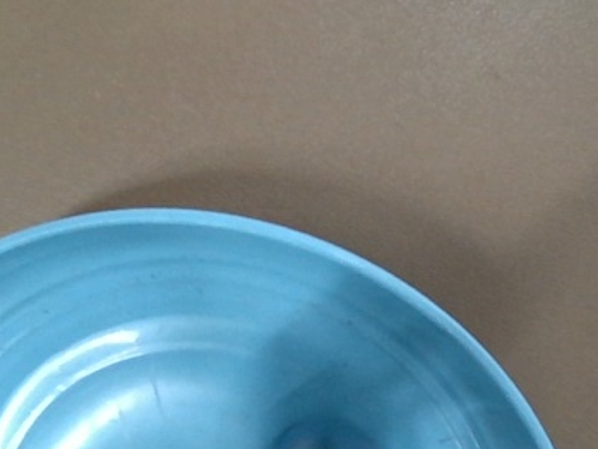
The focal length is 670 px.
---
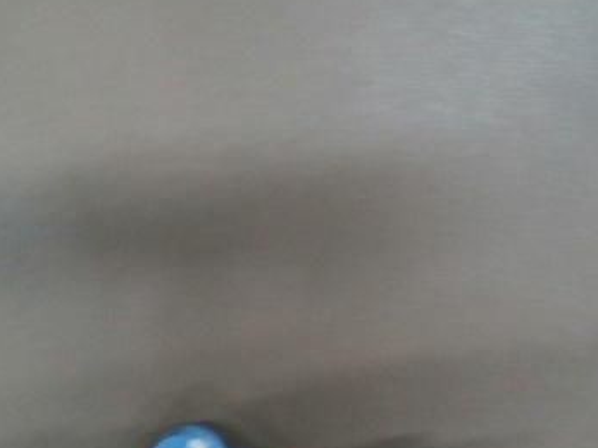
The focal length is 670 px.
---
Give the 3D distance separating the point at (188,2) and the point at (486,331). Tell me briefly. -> Roughly 11.3 centimetres.
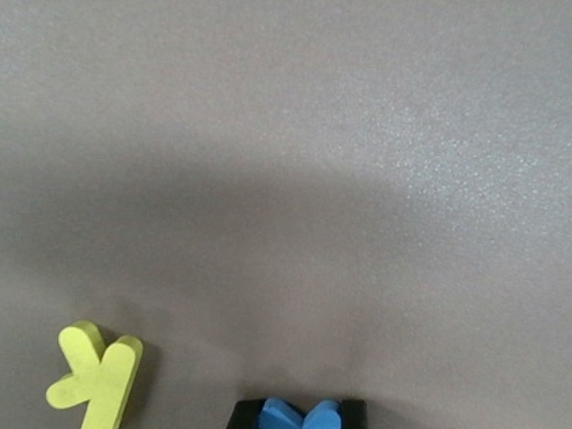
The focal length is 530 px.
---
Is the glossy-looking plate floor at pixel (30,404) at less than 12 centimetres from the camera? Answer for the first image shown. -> No
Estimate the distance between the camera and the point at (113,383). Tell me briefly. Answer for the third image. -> 14.8 centimetres or so.
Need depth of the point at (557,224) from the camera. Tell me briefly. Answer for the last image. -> About 14.5 centimetres.
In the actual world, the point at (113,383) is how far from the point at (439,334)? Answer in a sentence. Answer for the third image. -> The distance is about 9.4 centimetres.
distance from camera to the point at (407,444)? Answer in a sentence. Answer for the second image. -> The depth is 17.9 centimetres.
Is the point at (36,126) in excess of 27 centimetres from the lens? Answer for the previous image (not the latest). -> No
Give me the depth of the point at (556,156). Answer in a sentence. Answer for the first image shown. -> The depth is 16.1 centimetres.
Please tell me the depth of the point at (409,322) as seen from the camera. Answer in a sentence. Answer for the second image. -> That's 17.4 centimetres.
